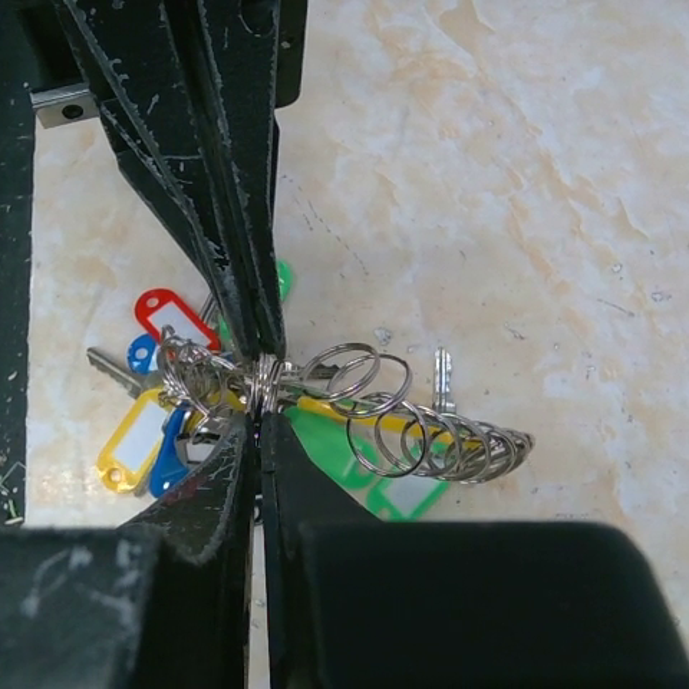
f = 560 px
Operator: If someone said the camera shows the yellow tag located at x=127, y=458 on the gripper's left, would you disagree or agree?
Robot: agree
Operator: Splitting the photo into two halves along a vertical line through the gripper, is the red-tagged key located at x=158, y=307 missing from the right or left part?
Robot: right
